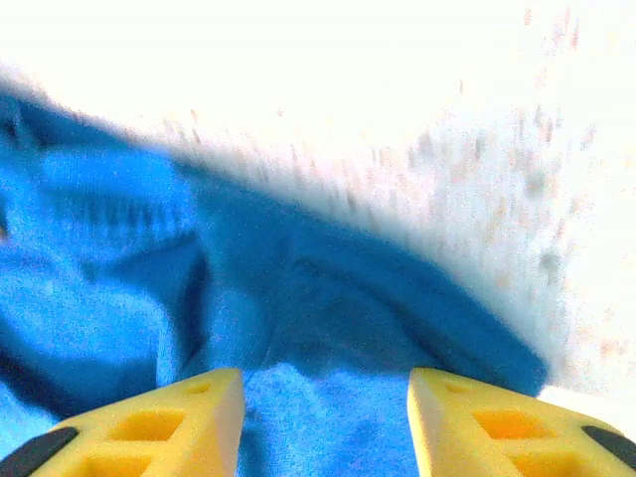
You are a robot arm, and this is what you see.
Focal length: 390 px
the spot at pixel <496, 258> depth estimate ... 9.3 centimeters
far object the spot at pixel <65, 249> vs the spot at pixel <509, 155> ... the spot at pixel <65, 249>
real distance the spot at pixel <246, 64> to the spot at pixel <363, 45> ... 3.2 centimeters
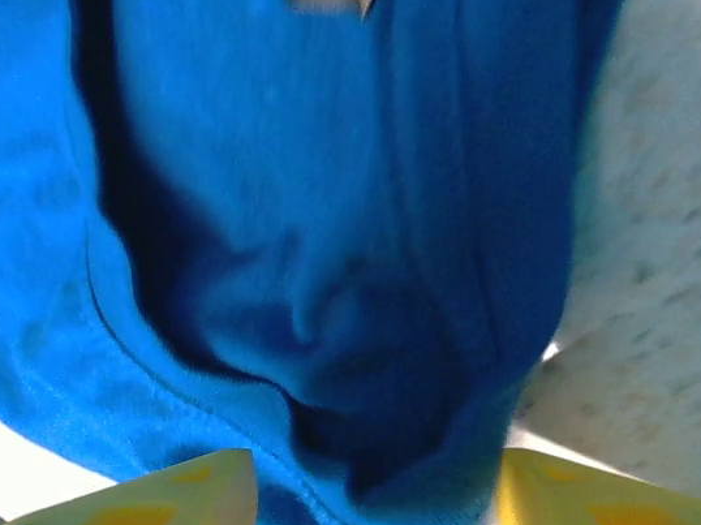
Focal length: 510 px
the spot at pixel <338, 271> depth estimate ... 8.9 centimeters
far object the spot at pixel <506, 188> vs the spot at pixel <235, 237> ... the spot at pixel <235, 237>
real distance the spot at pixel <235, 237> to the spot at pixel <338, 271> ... 2.5 centimeters
